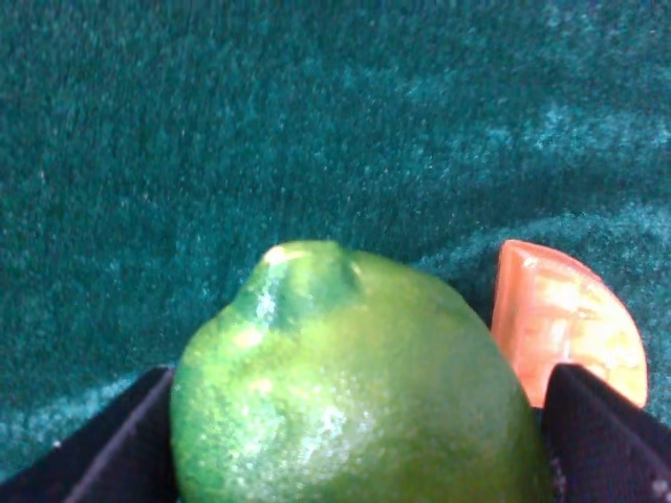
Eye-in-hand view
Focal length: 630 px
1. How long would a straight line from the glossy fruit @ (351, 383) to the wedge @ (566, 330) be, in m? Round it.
Approximately 0.24m.
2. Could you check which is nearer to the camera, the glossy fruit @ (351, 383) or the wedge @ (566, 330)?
The glossy fruit.
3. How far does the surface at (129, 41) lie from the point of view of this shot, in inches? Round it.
Approximately 11in.
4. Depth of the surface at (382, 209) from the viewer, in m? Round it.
Approximately 0.30m.
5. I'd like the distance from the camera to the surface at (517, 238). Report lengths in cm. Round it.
Approximately 32cm.
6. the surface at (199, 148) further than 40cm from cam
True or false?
False.
